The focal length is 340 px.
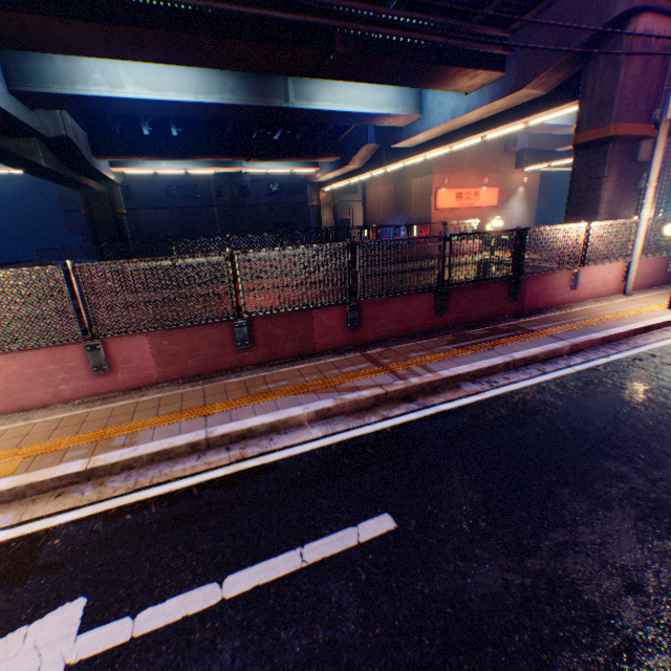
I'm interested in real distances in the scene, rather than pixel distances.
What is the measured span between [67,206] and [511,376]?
4957 centimetres

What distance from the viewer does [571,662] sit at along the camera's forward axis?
2.21 m

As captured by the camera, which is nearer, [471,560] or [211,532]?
[471,560]

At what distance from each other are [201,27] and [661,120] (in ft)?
41.5

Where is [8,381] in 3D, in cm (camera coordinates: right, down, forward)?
(-513, 72, 527)

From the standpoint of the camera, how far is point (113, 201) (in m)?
31.2

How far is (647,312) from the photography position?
8625 millimetres

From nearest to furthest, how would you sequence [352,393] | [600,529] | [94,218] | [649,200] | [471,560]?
[471,560], [600,529], [352,393], [649,200], [94,218]

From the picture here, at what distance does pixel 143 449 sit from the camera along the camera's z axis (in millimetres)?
4344

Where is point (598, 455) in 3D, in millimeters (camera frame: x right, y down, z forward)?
(3174, 1451, 4055)

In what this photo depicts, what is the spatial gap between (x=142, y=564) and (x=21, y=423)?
3794 mm

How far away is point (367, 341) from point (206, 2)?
10.1 m

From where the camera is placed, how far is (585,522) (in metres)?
3.20

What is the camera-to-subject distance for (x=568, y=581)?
270cm

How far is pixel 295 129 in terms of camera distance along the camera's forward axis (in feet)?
82.1

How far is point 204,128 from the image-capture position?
73.7ft

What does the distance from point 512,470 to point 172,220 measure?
47989 mm

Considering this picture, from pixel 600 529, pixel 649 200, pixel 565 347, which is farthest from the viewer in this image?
pixel 649 200

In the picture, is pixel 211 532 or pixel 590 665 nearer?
pixel 590 665

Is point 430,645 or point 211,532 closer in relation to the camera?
point 430,645

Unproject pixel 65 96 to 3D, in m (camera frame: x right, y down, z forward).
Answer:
(-10.34, -9.14, 12.85)

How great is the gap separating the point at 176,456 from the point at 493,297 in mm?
7846

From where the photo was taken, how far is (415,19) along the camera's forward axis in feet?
36.3
